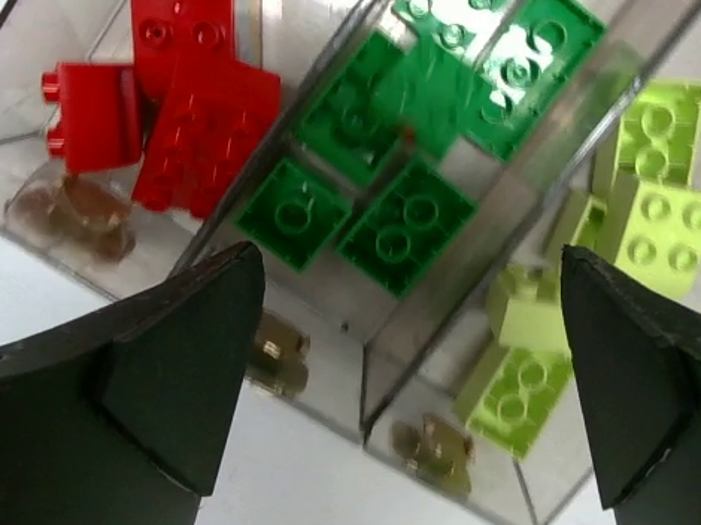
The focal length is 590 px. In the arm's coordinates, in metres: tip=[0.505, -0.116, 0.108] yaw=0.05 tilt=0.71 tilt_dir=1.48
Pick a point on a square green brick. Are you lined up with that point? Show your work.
Square green brick: at (512, 391)
Spot straight below the gripper: (394, 202)
Offset right in the image ≈ 0.047 m
Offset up in the image ≈ -0.081 m
Image right, in the arm's axes = (cos(yaw), sin(yaw)) = (cos(0.05), sin(0.05)) = (0.999, 0.050)
Image up, in the arm's axes = (-sin(yaw), cos(yaw)) = (-0.050, 0.999)
Move = offset right × image right + offset up × image up = 0.047 × (0.999, 0.050) + (-0.081) × (-0.050, 0.999) = (0.051, -0.079) m
Goal = tip + move = (0.505, -0.116) + (0.051, -0.079) = (0.556, -0.195) m
Distance to move = √(0.051² + (-0.079)²) = 0.094 m
Lined up (within 0.02 m)? 0.094 ≥ 0.02, so no
